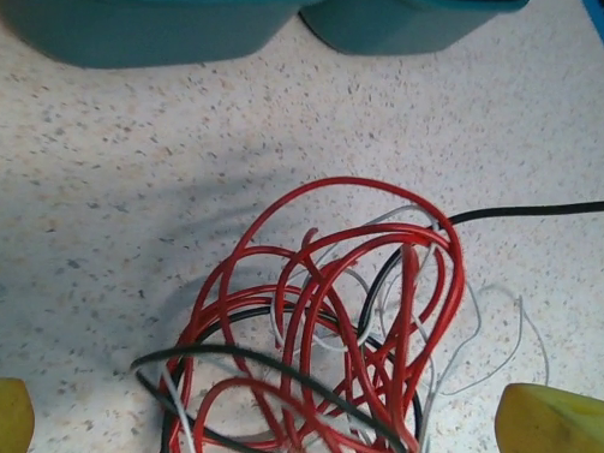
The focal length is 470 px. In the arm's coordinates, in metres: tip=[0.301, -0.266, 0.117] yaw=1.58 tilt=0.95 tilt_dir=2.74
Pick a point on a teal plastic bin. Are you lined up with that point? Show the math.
Teal plastic bin: pixel (96, 7)
Going straight down, the gripper lands at: (133, 411)
Gap right in the image ≈ -0.041 m
Gap up in the image ≈ 0.132 m
Image right, in the arm's axes = (cos(yaw), sin(yaw)) = (cos(1.58), sin(1.58)) = (-0.009, 1.000)
Image up, in the arm's axes = (-sin(yaw), cos(yaw)) = (-1.000, -0.009)
Move = gap right × image right + gap up × image up = -0.041 × (-0.009, 1.000) + 0.132 × (-1.000, -0.009) = (-0.132, -0.042) m
Target = tip + move = (0.301, -0.266) + (-0.132, -0.042) = (0.169, -0.308) m
Distance to move = √((-0.132)² + (-0.042)²) = 0.139 m
Lined up (within 0.02 m)? 0.139 ≥ 0.02, so no
